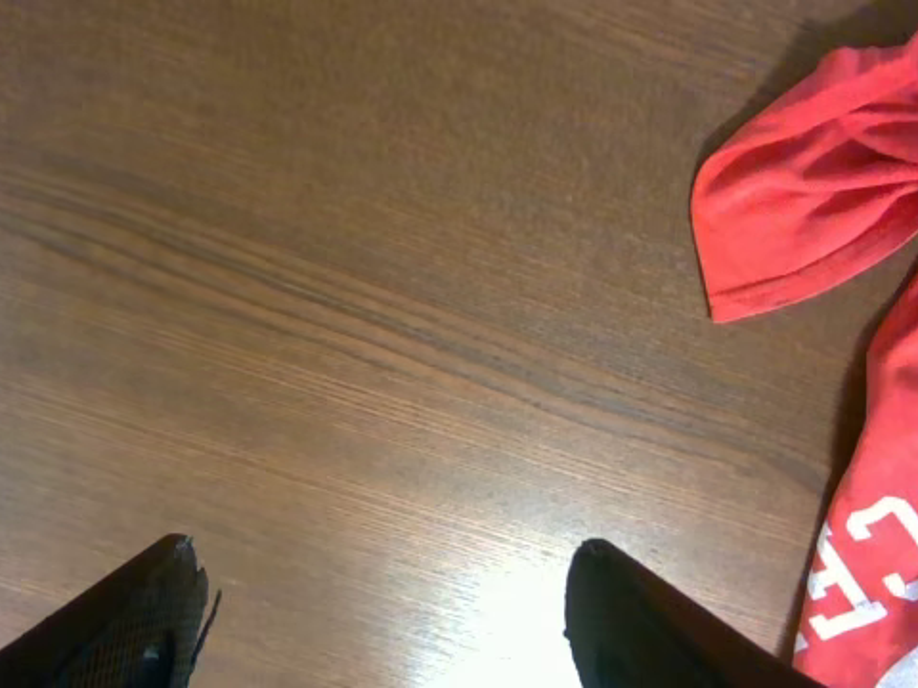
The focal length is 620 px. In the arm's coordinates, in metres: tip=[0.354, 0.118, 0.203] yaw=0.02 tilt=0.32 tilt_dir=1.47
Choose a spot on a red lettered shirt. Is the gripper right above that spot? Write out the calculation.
Red lettered shirt: pixel (917, 499)
Spot straight below the gripper: (367, 364)
Offset right in the picture ≈ 0.268 m
Offset up in the picture ≈ -0.061 m
Picture right, in the arm's axes = (cos(yaw), sin(yaw)) = (cos(0.02), sin(0.02)) = (1.000, 0.020)
Picture up, in the arm's axes = (-sin(yaw), cos(yaw)) = (-0.020, 1.000)
Move = offset right × picture right + offset up × picture up = 0.268 × (1.000, 0.020) + (-0.061) × (-0.020, 1.000) = (0.269, -0.056) m
Goal = tip + move = (0.354, 0.118) + (0.269, -0.056) = (0.623, 0.062) m
Distance to move = √(0.269² + (-0.056)²) = 0.275 m
Lined up (within 0.02 m)? 0.275 ≥ 0.02, so no
